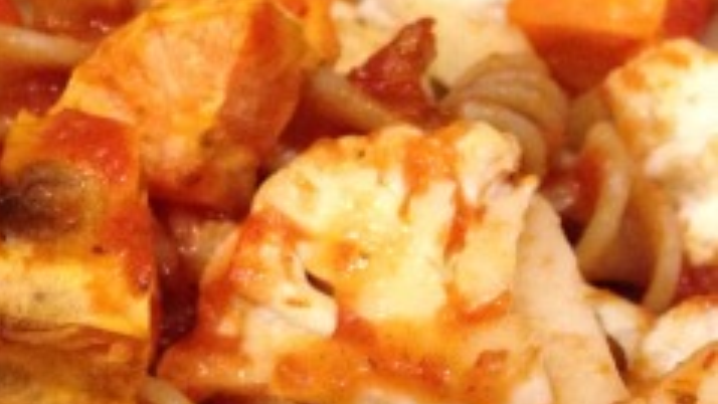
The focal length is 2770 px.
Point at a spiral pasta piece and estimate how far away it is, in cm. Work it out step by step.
Pixel: (625, 221)
Endpoints: (592, 128), (659, 309)
Apparent span = sqrt((659 - 592)^2 + (309 - 128)^2) = 193 px
Actual span ≈ 2.1 cm
Depth = focal length * actual span / apparent span = 2770 * 2.1 / 193 = 30.1 cm
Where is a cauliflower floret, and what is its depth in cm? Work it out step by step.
Pixel: (408, 306)
Endpoints: (233, 239), (619, 384)
Apparent span = sqrt((619 - 233)^2 + (384 - 239)^2) = 412 px
Actual span ≈ 4.0 cm
Depth = focal length * actual span / apparent span = 2770 * 4.0 / 412 = 26.9 cm
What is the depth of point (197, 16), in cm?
27.8
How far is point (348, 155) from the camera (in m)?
0.273
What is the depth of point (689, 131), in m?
0.298
